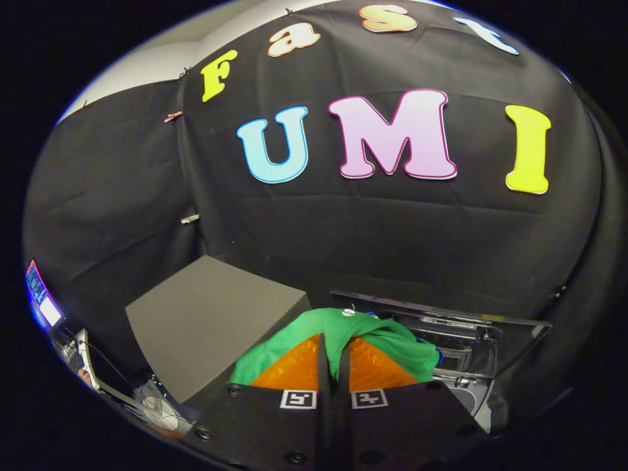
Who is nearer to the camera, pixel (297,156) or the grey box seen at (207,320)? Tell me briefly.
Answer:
Should be the grey box seen at (207,320).
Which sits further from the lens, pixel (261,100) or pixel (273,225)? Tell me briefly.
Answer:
Pixel (273,225), I'd say.
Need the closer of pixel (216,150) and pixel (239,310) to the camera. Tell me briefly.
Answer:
Going with pixel (239,310).
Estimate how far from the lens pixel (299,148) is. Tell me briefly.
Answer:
The depth is 67.2 cm.
